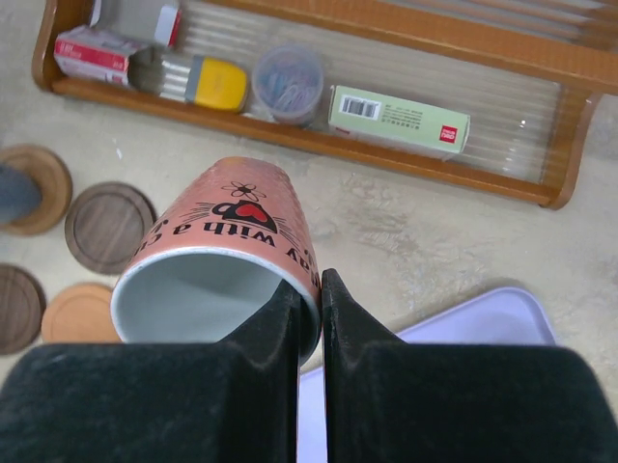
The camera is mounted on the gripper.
Point <528, 54> is at a depth of 20.8 cm.
The estimated distance from point <131, 297> to point <528, 54> is 23.2 cm.
Measured from the camera, point <112, 216> is 36.6 cm away.
